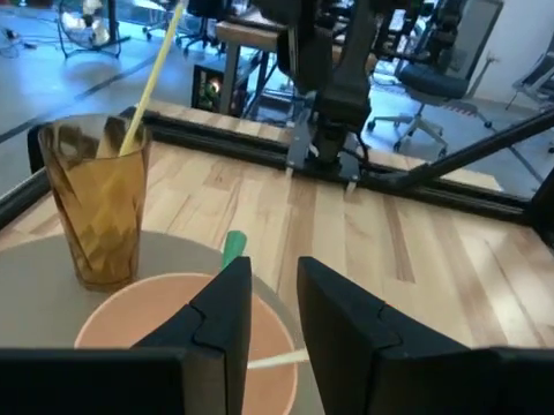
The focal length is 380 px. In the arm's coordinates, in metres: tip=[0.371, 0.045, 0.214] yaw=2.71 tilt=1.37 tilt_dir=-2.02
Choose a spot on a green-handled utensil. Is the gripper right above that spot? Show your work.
Green-handled utensil: pixel (236, 240)
Spot straight below the gripper: below the image
Gap right in the image ≈ -0.006 m
Gap up in the image ≈ 0.170 m
Image right, in the arm's axes = (cos(yaw), sin(yaw)) = (cos(2.71), sin(2.71)) = (-0.908, 0.418)
Image up, in the arm's axes = (-sin(yaw), cos(yaw)) = (-0.418, -0.908)
Move = gap right × image right + gap up × image up = -0.006 × (-0.908, 0.418) + 0.170 × (-0.418, -0.908) = (-0.066, -0.157) m
New position = tip + move = (0.371, 0.045) + (-0.066, -0.157) = (0.305, -0.112) m
Length of the move = √((-0.066)² + (-0.157)²) = 0.170 m
Lined up (within 0.02 m)? 0.170 ≥ 0.02, so no
